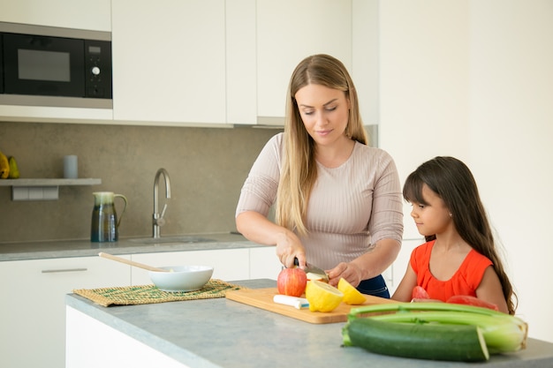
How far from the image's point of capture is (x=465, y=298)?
1.52m

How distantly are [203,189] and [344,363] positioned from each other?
3.06 meters

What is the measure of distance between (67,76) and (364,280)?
1.94 metres

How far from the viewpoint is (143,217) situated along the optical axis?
4.06m

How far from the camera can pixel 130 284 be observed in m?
3.36

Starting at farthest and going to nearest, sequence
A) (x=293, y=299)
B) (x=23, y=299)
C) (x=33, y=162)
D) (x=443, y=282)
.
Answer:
(x=33, y=162), (x=23, y=299), (x=443, y=282), (x=293, y=299)

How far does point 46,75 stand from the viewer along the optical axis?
3459 mm

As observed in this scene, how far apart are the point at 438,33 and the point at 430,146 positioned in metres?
0.62

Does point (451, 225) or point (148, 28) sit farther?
point (148, 28)

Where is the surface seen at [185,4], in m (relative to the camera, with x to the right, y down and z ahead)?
(-0.46, -0.89, 3.70)

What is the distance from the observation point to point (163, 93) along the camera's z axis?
367cm

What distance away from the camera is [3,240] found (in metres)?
3.71

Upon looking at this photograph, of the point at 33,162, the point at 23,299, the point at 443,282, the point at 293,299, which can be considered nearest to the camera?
the point at 293,299

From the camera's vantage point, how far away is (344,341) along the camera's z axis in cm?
134

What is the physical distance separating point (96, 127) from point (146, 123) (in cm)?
32

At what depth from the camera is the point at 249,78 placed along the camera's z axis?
388 centimetres

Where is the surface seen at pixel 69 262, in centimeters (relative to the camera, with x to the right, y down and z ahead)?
(-91, 35, 325)

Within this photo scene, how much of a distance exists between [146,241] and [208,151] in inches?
28.2

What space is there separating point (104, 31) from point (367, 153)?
68.7 inches

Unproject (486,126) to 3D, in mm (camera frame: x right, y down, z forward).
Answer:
(1209, -331, 4270)

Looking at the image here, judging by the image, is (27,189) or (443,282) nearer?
(443,282)

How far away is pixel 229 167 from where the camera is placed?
4.30 m

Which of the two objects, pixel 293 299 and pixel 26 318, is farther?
pixel 26 318
